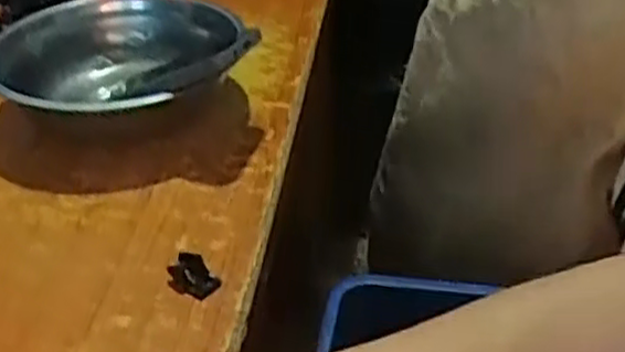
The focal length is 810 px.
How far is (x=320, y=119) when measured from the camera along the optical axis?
118.5 cm

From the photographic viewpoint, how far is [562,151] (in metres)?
1.105

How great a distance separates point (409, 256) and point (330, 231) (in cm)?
20.2

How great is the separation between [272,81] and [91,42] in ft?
0.531

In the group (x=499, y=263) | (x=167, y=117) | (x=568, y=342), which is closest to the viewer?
(x=568, y=342)

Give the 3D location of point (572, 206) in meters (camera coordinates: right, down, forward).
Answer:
(0.388, 0.046, 1.214)

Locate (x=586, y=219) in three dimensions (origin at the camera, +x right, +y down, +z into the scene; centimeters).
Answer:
(42.2, 6.6, 125.0)

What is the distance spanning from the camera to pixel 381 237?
47.17 inches

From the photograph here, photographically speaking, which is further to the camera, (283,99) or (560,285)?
(283,99)

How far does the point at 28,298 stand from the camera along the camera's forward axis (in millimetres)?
480

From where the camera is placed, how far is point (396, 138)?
1.010 metres

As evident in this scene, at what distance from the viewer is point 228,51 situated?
66.2cm

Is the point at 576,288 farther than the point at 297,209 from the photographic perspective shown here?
No

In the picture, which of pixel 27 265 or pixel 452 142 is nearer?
pixel 27 265

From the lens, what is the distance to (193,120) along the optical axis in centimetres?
58.9

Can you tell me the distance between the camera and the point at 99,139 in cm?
58.5

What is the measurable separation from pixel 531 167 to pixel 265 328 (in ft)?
2.013

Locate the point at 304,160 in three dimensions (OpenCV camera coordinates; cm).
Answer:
(-1.3, -2.4, 127.3)

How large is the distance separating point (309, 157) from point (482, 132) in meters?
0.320

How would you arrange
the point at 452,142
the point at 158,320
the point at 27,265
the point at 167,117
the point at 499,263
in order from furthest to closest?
the point at 499,263, the point at 452,142, the point at 167,117, the point at 27,265, the point at 158,320

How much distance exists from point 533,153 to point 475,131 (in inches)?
4.70

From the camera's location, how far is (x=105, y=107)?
22.73 inches

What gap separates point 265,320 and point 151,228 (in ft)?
3.270
